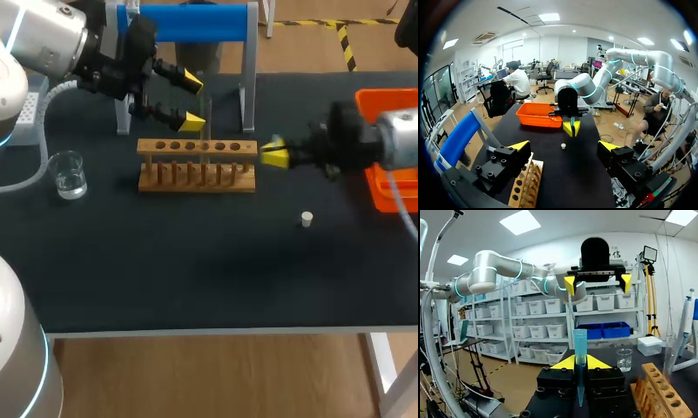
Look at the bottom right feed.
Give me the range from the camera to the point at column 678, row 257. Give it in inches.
64.9 inches

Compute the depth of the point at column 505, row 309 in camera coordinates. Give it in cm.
260.1 centimeters

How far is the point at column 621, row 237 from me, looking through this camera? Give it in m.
2.064 meters

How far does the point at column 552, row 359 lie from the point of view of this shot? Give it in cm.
194.8 centimeters

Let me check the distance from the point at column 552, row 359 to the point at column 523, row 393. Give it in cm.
76.7 centimeters

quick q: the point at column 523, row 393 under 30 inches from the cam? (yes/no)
No

